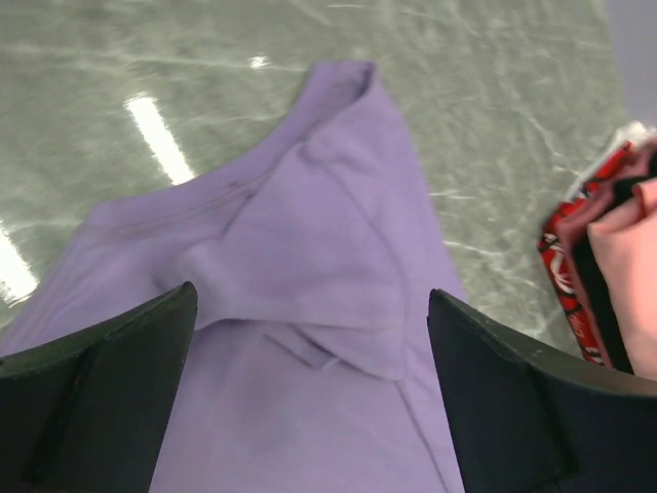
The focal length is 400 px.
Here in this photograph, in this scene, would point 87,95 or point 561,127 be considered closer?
point 87,95

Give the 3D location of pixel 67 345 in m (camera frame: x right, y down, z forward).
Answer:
(-0.059, 0.022, 0.090)

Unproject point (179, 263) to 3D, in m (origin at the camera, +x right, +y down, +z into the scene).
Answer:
(-0.098, 0.009, 0.265)

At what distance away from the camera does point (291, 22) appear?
28.9 cm

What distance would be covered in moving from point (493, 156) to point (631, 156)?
7.70 inches

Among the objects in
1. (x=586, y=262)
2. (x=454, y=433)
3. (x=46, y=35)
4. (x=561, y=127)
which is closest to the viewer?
(x=454, y=433)

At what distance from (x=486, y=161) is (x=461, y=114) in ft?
0.174

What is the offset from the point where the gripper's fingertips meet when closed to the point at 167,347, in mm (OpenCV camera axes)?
(-43, 13, -26)

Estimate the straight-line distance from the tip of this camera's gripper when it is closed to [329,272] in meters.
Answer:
0.167

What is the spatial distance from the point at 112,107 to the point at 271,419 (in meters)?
0.240

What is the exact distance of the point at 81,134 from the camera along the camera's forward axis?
0.235 metres

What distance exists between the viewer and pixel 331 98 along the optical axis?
308mm

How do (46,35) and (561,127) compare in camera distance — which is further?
(561,127)

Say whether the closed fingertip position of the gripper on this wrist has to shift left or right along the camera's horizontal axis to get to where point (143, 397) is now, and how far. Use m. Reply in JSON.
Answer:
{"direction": "left", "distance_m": 0.044}

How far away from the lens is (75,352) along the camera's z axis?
0.085 meters

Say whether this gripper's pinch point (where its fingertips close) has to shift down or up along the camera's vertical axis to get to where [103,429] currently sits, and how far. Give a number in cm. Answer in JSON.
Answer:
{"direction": "down", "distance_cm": 2.3}

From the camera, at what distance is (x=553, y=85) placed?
0.428m

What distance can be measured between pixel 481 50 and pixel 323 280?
267 mm

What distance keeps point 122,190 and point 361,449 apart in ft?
0.907

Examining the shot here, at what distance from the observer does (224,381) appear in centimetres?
28.4

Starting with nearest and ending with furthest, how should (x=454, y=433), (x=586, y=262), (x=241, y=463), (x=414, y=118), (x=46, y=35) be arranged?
(x=454, y=433) → (x=46, y=35) → (x=241, y=463) → (x=414, y=118) → (x=586, y=262)

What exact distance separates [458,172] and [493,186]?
4.9 centimetres

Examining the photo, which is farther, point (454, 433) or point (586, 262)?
point (586, 262)

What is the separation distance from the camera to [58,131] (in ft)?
0.753

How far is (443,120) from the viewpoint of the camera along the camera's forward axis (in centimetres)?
36.0

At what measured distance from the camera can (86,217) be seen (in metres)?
0.239

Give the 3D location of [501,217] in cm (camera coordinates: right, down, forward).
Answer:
(17.6, -3.2, 40.3)
